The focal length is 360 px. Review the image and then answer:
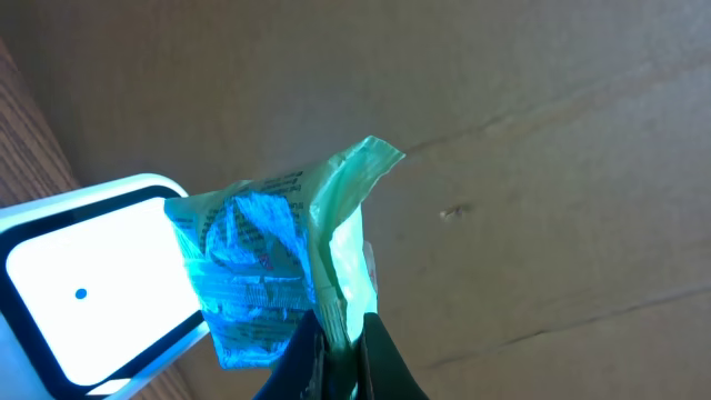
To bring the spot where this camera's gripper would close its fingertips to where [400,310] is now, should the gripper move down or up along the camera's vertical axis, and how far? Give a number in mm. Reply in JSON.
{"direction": "down", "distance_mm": 41}

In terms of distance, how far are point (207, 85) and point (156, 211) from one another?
3.92 inches

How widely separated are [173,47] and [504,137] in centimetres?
21.8

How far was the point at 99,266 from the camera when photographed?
0.491 ft

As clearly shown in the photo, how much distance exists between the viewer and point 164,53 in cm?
23.5

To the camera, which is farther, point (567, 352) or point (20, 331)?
point (567, 352)

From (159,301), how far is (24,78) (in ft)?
0.622

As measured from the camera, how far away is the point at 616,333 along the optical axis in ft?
0.746

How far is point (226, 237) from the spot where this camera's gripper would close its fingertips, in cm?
5.0

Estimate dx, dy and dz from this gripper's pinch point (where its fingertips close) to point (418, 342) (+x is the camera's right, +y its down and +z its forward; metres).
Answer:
(0.045, 0.064, 0.152)

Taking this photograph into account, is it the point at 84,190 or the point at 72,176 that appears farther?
the point at 72,176

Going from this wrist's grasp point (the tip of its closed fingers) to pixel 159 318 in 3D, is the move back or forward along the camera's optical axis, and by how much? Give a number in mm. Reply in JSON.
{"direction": "forward", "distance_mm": 70}

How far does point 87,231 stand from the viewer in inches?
5.91

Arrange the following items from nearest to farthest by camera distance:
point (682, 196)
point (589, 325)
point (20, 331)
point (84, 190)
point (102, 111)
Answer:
1. point (20, 331)
2. point (84, 190)
3. point (682, 196)
4. point (589, 325)
5. point (102, 111)

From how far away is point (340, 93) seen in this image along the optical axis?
0.734 feet

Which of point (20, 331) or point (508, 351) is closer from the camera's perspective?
point (20, 331)

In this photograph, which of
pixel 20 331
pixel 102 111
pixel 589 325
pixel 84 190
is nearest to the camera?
pixel 20 331

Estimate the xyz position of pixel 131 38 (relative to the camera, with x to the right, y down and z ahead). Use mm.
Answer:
(-146, -106, 237)

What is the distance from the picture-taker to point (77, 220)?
0.486 ft

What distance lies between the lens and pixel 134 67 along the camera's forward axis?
24.0cm

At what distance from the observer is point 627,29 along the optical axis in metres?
0.195

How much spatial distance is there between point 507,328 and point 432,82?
16.5 cm

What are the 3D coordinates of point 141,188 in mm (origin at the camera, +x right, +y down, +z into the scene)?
(-103, -5, 175)

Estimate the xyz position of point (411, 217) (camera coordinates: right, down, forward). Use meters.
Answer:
(0.038, 0.012, 0.231)

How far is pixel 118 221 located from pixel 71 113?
145mm

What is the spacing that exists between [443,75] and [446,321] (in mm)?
158

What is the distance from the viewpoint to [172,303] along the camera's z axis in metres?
0.171
